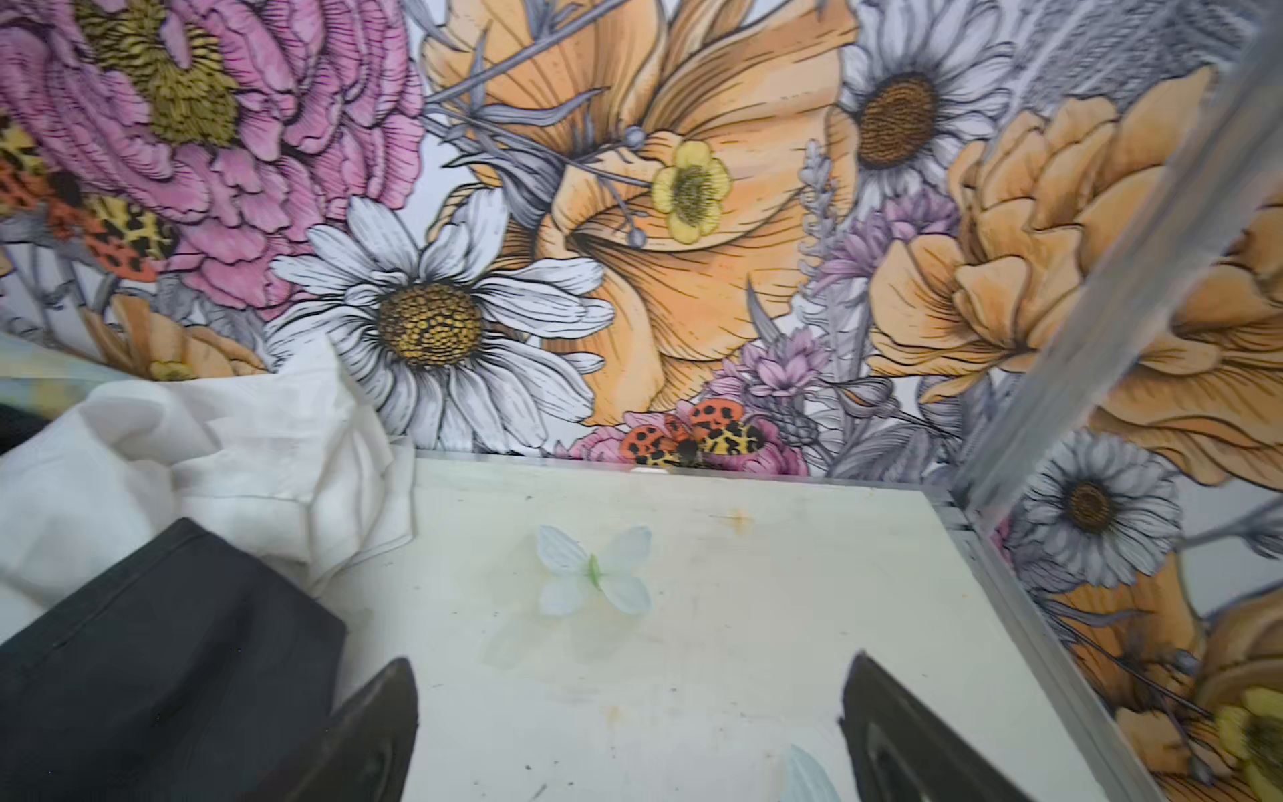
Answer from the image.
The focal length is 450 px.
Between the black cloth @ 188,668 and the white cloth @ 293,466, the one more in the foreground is the black cloth.
